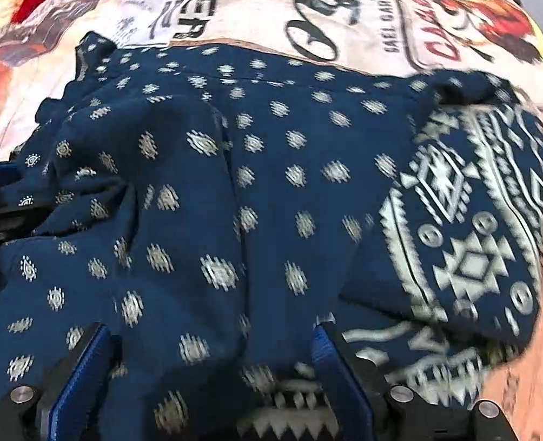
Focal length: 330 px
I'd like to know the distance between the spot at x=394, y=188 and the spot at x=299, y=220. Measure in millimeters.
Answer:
60
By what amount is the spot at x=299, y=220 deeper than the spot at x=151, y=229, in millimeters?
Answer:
33
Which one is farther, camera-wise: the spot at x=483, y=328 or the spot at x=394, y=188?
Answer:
spot at x=394, y=188
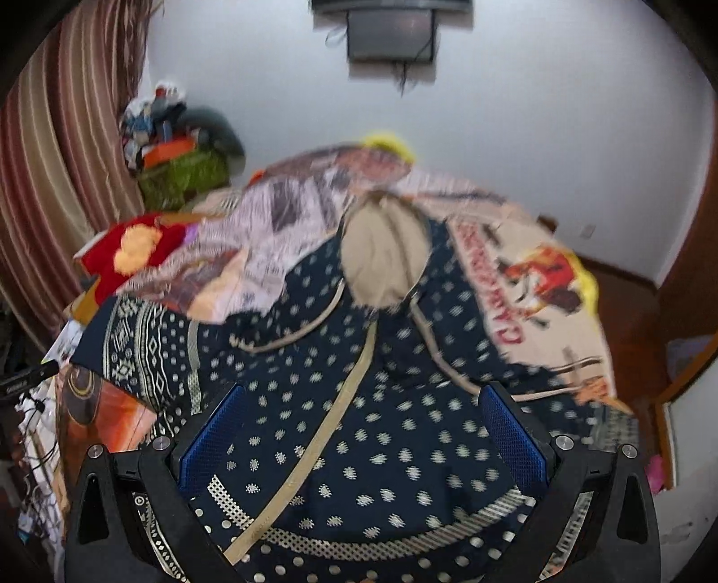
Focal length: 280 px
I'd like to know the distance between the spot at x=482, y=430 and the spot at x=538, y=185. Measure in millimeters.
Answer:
1474
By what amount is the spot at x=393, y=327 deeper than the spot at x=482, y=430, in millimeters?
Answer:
57
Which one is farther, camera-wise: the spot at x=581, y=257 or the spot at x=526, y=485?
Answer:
spot at x=581, y=257
